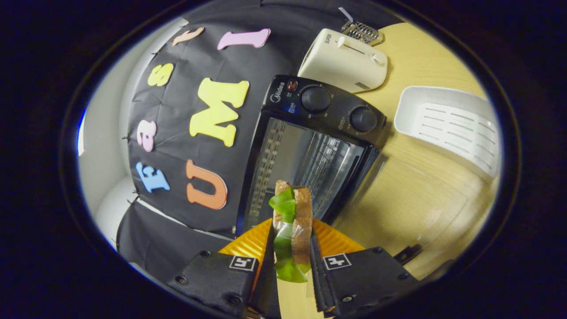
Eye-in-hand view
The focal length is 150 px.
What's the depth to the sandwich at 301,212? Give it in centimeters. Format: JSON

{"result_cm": 11}

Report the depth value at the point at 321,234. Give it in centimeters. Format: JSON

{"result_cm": 10}

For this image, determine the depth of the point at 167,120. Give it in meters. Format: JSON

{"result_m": 0.61}

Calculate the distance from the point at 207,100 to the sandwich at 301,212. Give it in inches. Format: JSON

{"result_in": 29}

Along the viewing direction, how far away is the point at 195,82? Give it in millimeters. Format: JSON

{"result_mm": 539}

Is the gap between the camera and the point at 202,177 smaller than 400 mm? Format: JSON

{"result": false}

